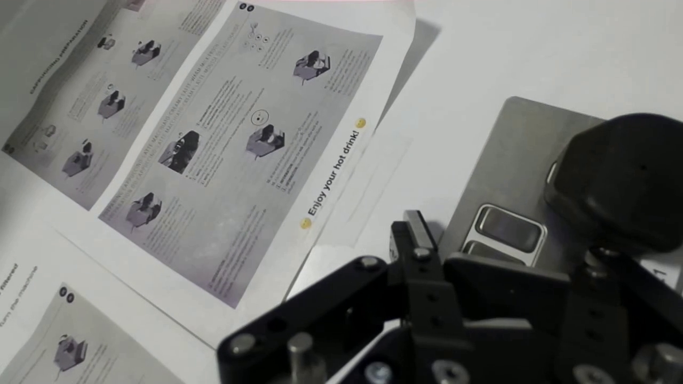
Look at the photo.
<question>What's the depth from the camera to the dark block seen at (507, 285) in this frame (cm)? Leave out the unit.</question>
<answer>11.9</answer>
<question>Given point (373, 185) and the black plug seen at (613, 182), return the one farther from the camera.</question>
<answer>point (373, 185)</answer>
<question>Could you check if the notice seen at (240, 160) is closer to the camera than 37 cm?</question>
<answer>Yep</answer>
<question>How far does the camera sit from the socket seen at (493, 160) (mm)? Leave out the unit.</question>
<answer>177</answer>
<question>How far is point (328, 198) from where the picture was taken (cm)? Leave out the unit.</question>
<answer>19.5</answer>
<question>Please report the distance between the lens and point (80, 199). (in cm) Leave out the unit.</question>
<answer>24.1</answer>
